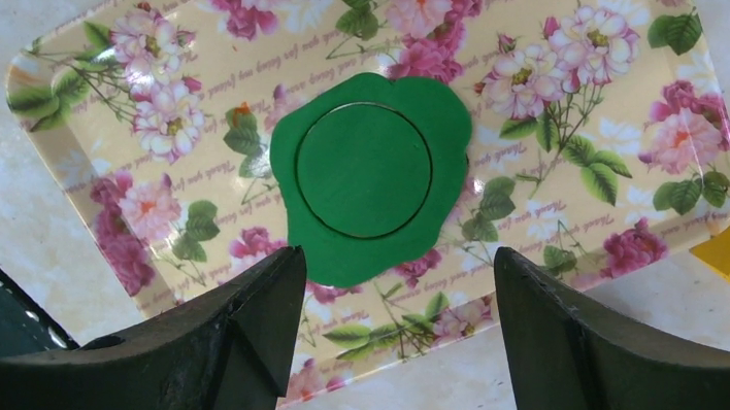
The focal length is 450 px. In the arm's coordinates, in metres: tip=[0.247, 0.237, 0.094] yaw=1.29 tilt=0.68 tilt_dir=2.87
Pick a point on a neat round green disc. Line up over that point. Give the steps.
Neat round green disc: at (363, 171)
Where the gripper would land: (400, 208)
Error right in the picture ~ -0.018 m
Error up in the picture ~ 0.018 m
Picture right, in the arm's axes = (cos(yaw), sin(yaw)) = (cos(1.29), sin(1.29)) = (0.277, 0.961)
Picture up, in the arm's axes = (-sin(yaw), cos(yaw)) = (-0.961, 0.277)
Move = error right * picture right + error up * picture up = -0.018 * (0.277, 0.961) + 0.018 * (-0.961, 0.277) = (-0.022, -0.012) m
Target = tip + move = (0.247, 0.237) + (-0.022, -0.012) = (0.225, 0.225) m
Length of the move = sqrt((-0.022)**2 + (-0.012)**2) = 0.025 m
Lined up already (within 0.02 m)? 0.025 >= 0.02, so no
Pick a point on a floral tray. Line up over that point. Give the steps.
Floral tray: at (600, 68)
Where the gripper would land: (400, 208)
Error right in the picture ~ 0.093 m
Error up in the picture ~ 0.067 m
Picture right, in the arm's axes = (cos(yaw), sin(yaw)) = (cos(1.29), sin(1.29)) = (0.277, 0.961)
Picture up, in the arm's axes = (-sin(yaw), cos(yaw)) = (-0.961, 0.277)
Move = error right * picture right + error up * picture up = 0.093 * (0.277, 0.961) + 0.067 * (-0.961, 0.277) = (-0.039, 0.108) m
Target = tip + move = (0.247, 0.237) + (-0.039, 0.108) = (0.208, 0.345) m
Length of the move = sqrt((-0.039)**2 + 0.108**2) = 0.115 m
Lined up already (within 0.02 m)? 0.115 >= 0.02, so no
